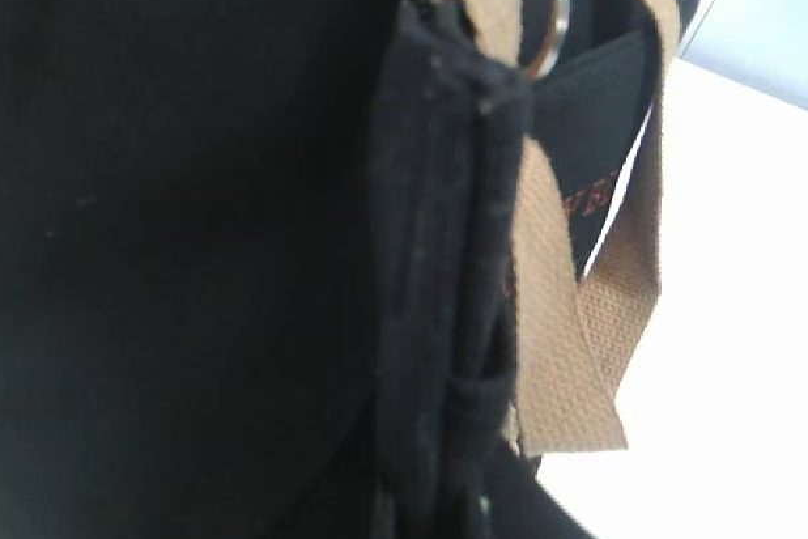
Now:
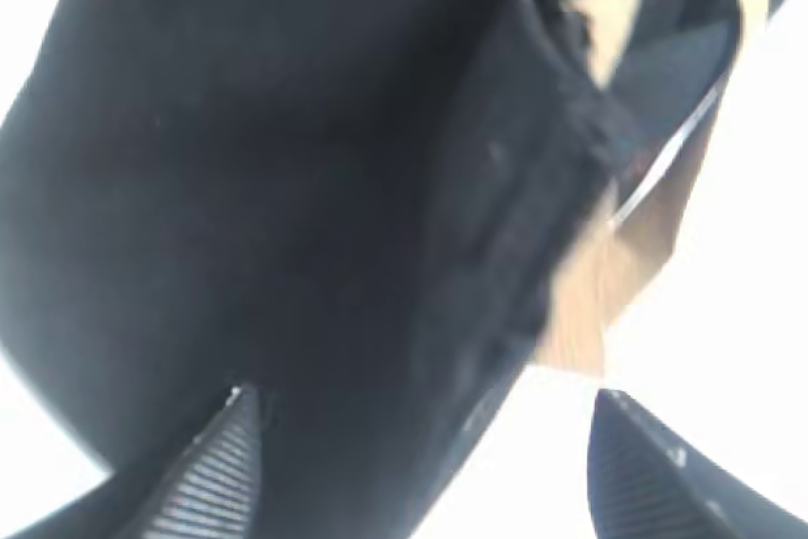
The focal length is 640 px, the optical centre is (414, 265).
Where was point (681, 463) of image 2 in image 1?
on the gripper
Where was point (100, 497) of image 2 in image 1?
on the gripper
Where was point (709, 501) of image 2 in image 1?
on the gripper
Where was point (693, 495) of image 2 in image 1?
on the gripper
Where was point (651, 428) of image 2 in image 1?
on the gripper
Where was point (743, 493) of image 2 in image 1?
on the gripper
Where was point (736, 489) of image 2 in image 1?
on the gripper
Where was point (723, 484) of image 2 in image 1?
on the gripper
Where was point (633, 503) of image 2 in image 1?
on the gripper
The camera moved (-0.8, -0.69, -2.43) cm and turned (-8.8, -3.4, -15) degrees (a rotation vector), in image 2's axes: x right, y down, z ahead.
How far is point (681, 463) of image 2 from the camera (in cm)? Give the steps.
Match in image 1: it moves with the camera, so can't triangulate
Estimated depth ≈ 8.9 cm
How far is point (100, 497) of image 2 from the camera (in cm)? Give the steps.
Match in image 1: it moves with the camera, so can't triangulate
Estimated depth ≈ 8.2 cm
